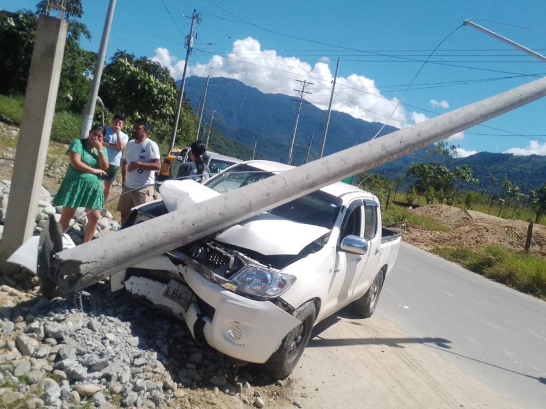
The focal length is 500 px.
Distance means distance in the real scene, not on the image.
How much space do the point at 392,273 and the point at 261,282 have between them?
786 centimetres

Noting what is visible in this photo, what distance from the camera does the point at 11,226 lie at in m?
5.01

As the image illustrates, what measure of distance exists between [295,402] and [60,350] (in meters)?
1.91

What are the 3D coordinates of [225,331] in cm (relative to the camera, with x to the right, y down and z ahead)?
(-36, 99, 388)

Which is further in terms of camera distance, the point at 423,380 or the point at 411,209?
the point at 411,209

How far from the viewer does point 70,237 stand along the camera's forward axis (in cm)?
644

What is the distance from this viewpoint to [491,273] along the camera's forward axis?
14534 mm

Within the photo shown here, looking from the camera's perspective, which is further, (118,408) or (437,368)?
(437,368)

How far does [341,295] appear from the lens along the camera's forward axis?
5223 millimetres

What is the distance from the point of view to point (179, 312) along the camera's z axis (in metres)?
4.28

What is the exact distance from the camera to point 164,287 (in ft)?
14.3

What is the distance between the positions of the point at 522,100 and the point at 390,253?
286 centimetres

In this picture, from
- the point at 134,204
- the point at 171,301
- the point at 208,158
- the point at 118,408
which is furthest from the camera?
the point at 208,158

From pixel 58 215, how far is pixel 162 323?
10.5ft

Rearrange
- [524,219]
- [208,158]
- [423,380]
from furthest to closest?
[524,219] > [208,158] > [423,380]

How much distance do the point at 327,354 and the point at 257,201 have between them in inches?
78.9

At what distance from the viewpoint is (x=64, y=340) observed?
12.4 feet

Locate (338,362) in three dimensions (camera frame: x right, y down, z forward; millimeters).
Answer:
(690, 1661, 5227)

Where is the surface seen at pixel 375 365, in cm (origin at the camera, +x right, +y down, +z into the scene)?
(112, 176, 546)

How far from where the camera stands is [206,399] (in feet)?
12.5

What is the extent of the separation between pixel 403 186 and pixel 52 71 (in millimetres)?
42545

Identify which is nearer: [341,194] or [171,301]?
[171,301]

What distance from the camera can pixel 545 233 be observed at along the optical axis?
2174 centimetres
